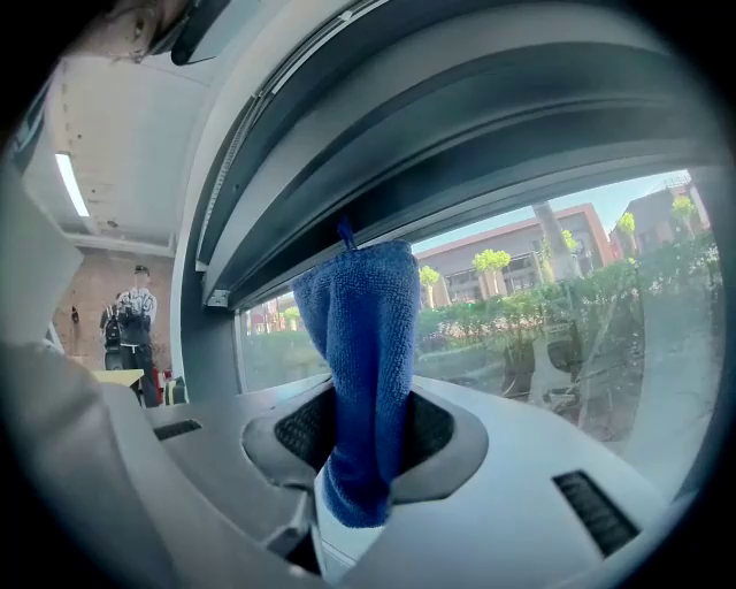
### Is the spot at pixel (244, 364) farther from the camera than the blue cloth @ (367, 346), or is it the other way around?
the spot at pixel (244, 364)

